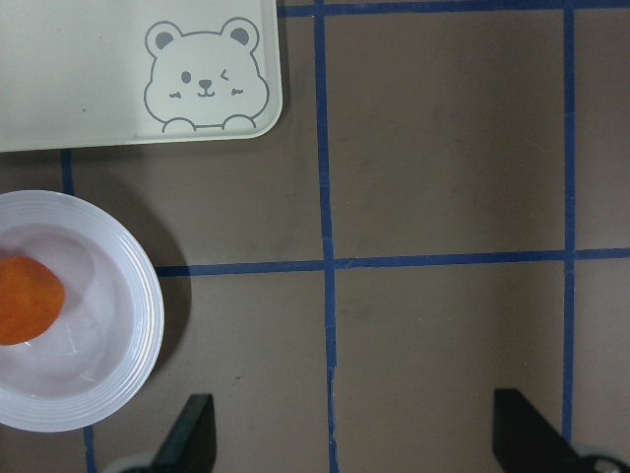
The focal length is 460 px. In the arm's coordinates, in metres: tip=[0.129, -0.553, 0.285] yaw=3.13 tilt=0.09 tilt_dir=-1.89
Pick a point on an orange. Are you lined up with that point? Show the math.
Orange: pixel (31, 291)
Where the gripper would land: (322, 288)
Offset right in the image ≈ -0.259 m
Offset up in the image ≈ 0.010 m
Image right, in the arm's axes = (cos(yaw), sin(yaw)) = (cos(3.13), sin(3.13)) = (-1.000, 0.012)
Image up, in the arm's axes = (-sin(yaw), cos(yaw)) = (-0.012, -1.000)
Move = offset right × image right + offset up × image up = -0.259 × (-1.000, 0.012) + 0.010 × (-0.012, -1.000) = (0.259, -0.013) m
Target = tip + move = (0.129, -0.553) + (0.259, -0.013) = (0.388, -0.566) m
Distance to move = √(0.259² + (-0.013)²) = 0.259 m
Lined up (within 0.02 m)? 0.259 ≥ 0.02, so no
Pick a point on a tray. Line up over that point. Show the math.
Tray: pixel (99, 73)
Where the gripper would land: (322, 288)
Offset right in the image ≈ -0.203 m
Offset up in the image ≈ 0.209 m
Image right, in the arm's axes = (cos(yaw), sin(yaw)) = (cos(3.13), sin(3.13)) = (-1.000, 0.012)
Image up, in the arm's axes = (-sin(yaw), cos(yaw)) = (-0.012, -1.000)
Move = offset right × image right + offset up × image up = -0.203 × (-1.000, 0.012) + 0.209 × (-0.012, -1.000) = (0.200, -0.211) m
Target = tip + move = (0.129, -0.553) + (0.200, -0.211) = (0.329, -0.764) m
Distance to move = √(0.200² + (-0.211)²) = 0.291 m
Already lined up (within 0.02 m)? 0.291 ≥ 0.02, so no
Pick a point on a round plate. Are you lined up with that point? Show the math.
Round plate: pixel (66, 378)
Where the gripper would land: (322, 288)
Offset right in the image ≈ -0.251 m
Offset up in the image ≈ -0.081 m
Image right, in the arm's axes = (cos(yaw), sin(yaw)) = (cos(3.13), sin(3.13)) = (-1.000, 0.012)
Image up, in the arm's axes = (-sin(yaw), cos(yaw)) = (-0.012, -1.000)
Move = offset right × image right + offset up × image up = -0.251 × (-1.000, 0.012) + (-0.081) × (-0.012, -1.000) = (0.252, 0.078) m
Target = tip + move = (0.129, -0.553) + (0.252, 0.078) = (0.381, -0.475) m
Distance to move = √(0.252² + 0.078²) = 0.264 m
Lined up (within 0.02 m)? 0.264 ≥ 0.02, so no
